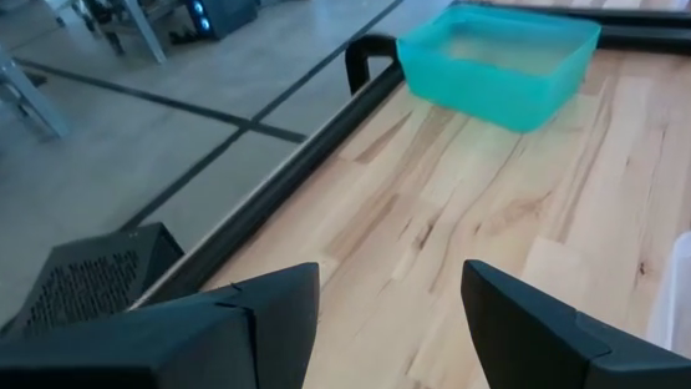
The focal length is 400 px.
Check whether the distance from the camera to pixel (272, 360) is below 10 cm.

yep

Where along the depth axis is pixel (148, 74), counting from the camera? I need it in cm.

311.4 cm from the camera.

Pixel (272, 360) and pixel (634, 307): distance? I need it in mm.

Just about 290 mm.

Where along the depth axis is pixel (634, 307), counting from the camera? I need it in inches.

I'd say 10.4 in.

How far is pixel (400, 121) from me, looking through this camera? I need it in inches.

Looks like 18.6 in.

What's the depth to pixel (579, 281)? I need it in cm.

That's 28.5 cm.

